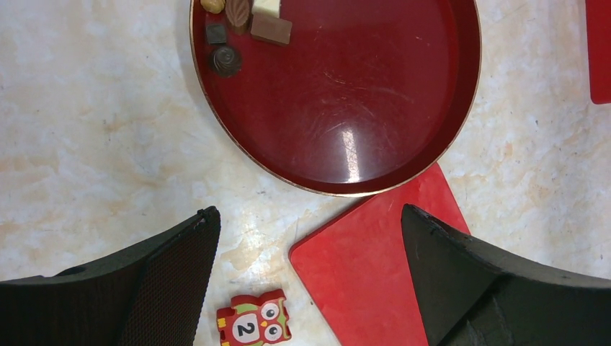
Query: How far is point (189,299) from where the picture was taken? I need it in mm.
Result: 109 mm
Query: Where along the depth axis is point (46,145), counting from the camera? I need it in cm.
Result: 26.4 cm
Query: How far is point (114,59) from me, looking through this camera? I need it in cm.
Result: 27.3 cm
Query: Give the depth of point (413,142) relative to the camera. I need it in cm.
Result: 35.2 cm
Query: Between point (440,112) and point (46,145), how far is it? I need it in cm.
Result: 39.1 cm
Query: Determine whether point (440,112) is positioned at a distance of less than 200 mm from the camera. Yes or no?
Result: No
